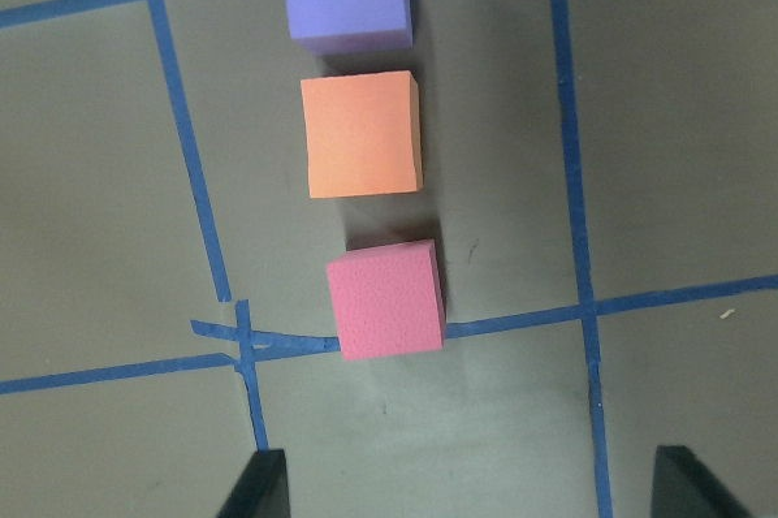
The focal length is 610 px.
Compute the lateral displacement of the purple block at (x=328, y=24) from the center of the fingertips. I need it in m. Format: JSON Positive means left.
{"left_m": 0.066}
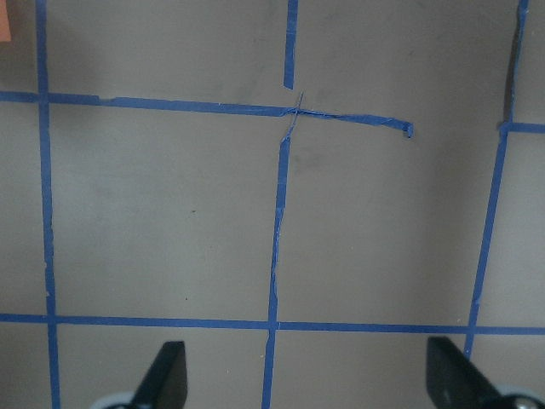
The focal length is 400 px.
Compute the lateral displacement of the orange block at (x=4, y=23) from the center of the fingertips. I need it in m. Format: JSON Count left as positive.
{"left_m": 0.270}
